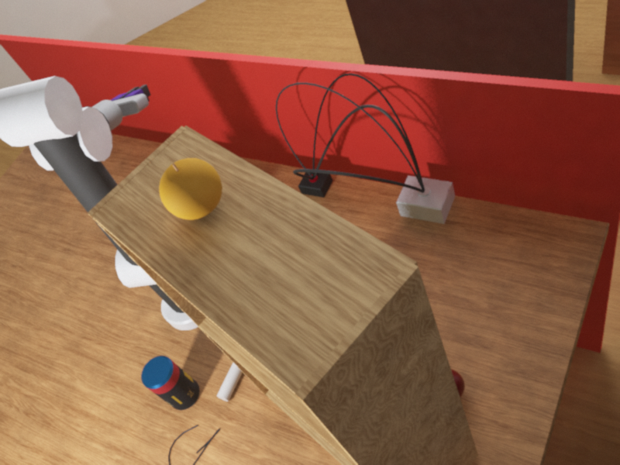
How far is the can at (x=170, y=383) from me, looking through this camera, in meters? 1.16 metres.
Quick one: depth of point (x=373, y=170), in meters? 1.51 metres.
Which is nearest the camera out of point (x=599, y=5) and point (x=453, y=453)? Point (x=453, y=453).
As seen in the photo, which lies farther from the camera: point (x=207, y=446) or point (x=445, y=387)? Point (x=207, y=446).
